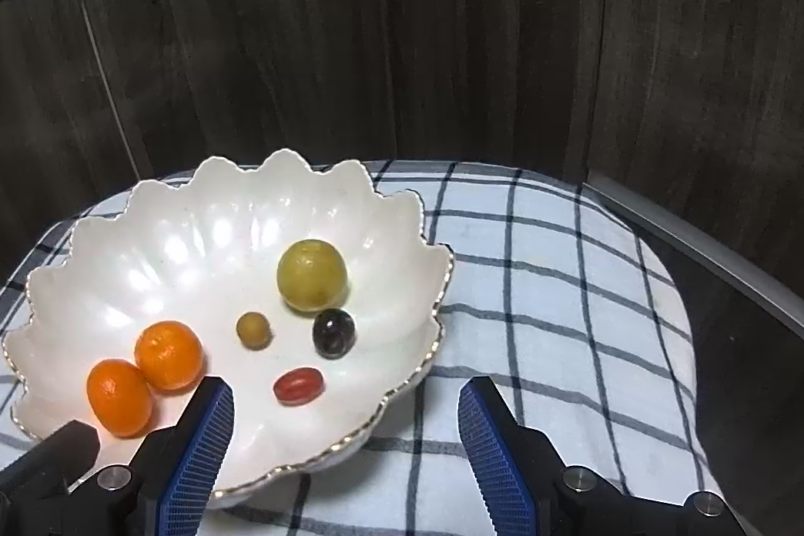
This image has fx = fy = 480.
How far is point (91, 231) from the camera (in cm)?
33.1
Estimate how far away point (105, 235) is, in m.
0.338
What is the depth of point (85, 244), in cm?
32.6
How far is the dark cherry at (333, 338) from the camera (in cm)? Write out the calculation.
True span: about 3.0 cm
Edges: (333, 309), (333, 358)
Span in the image = 358 - 309 = 49 px
Distance = focal length * true span / span in the image = 480 * 3.0 / 49 = 29.4 cm
